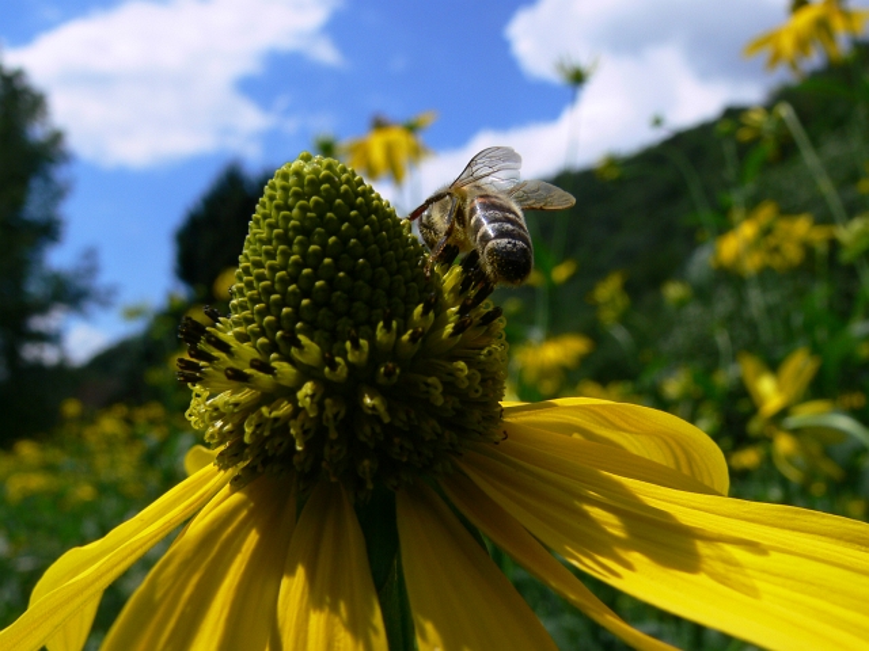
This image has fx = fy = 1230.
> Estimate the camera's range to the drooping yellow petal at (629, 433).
3.7 in
